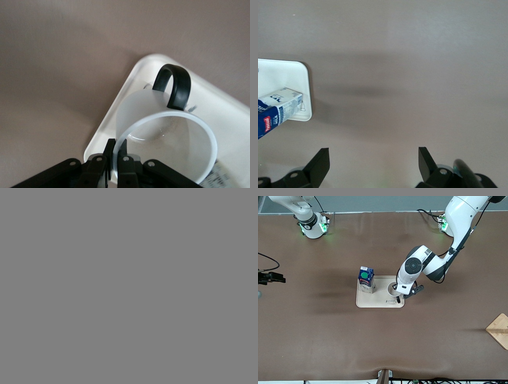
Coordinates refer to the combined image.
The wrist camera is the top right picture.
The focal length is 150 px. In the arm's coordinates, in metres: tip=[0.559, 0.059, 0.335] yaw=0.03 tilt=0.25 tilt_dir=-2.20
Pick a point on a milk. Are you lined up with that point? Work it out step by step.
Milk: pixel (275, 112)
Where the gripper would land: (395, 81)
Gap right in the image ≈ -0.332 m
Gap up in the image ≈ -0.069 m
Image right, in the arm's axes = (cos(yaw), sin(yaw)) = (cos(0.03), sin(0.03)) = (1.000, 0.030)
Image up, in the arm's axes = (-sin(yaw), cos(yaw)) = (-0.030, 1.000)
Move = gap right × image right + gap up × image up = -0.332 × (1.000, 0.030) + (-0.069) × (-0.030, 1.000) = (-0.330, -0.079) m
Goal = tip + move = (0.559, 0.059) + (-0.330, -0.079) = (0.229, -0.020) m
Length of the move = √((-0.330)² + (-0.079)²) = 0.339 m
Lined up (within 0.02 m)? 0.339 ≥ 0.02, so no
